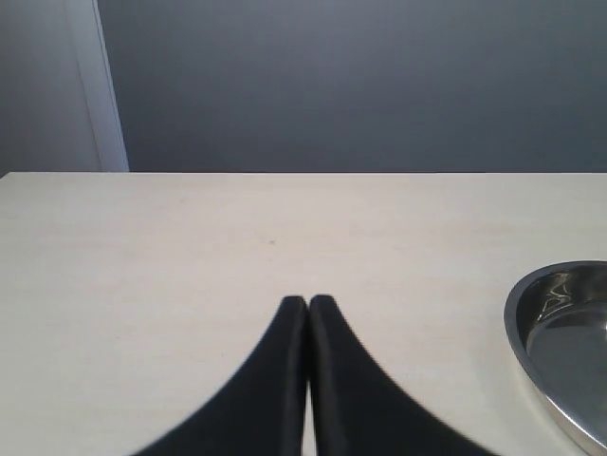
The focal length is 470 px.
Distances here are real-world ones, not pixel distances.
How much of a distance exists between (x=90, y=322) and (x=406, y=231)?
1.128 feet

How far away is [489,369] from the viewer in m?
0.365

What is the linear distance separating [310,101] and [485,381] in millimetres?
675

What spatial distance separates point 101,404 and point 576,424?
310 mm

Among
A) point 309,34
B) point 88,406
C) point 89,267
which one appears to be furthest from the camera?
point 309,34

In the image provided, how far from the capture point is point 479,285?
457mm

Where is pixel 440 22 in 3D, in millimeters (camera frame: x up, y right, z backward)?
(335, 252, -854)

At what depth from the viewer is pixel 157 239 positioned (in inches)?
20.79

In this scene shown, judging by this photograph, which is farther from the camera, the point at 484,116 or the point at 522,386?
the point at 484,116

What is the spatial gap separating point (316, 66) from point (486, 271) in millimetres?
556

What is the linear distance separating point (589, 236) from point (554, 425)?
11.50 inches

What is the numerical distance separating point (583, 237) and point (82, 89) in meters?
0.833

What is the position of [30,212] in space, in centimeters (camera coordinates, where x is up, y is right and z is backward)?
(-0.7, -33.6, -58.4)

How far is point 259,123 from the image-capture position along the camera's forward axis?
3.110 feet

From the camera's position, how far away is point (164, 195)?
629 millimetres

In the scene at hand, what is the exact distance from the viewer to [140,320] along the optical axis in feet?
1.346

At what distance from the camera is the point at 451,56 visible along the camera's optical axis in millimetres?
882

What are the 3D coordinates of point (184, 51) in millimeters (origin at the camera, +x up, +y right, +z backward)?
(291, -220, -882)

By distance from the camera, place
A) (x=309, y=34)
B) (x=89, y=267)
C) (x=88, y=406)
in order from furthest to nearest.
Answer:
(x=309, y=34) > (x=89, y=267) > (x=88, y=406)

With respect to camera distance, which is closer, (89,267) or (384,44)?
(89,267)

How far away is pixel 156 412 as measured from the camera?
32.7 cm

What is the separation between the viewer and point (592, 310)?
41.8 cm

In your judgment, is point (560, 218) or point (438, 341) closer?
point (438, 341)
